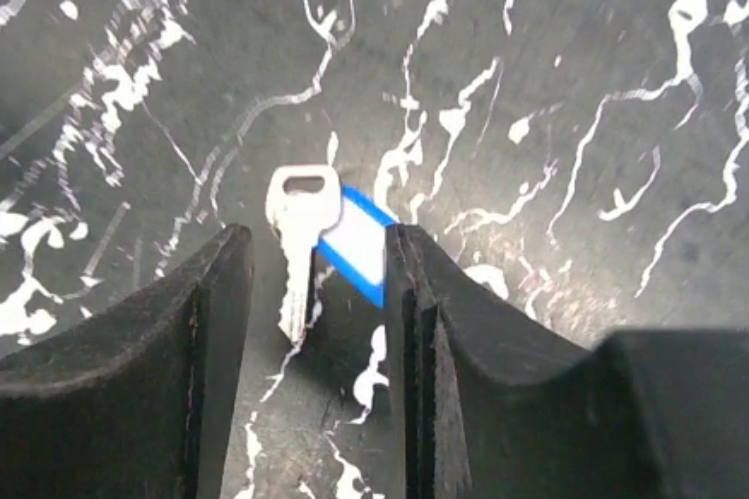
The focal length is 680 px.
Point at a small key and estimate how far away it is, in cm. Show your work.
Position in the image: (305, 192)
Opposite edges: (303, 166), (303, 339)
Apparent span = 339 - 166 = 173 px
Real span ≈ 5.3 cm
Depth = focal length × real span / apparent span = 680 × 5.3 / 173 = 20.8 cm
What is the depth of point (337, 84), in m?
0.22
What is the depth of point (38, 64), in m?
0.23
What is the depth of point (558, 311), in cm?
20.3
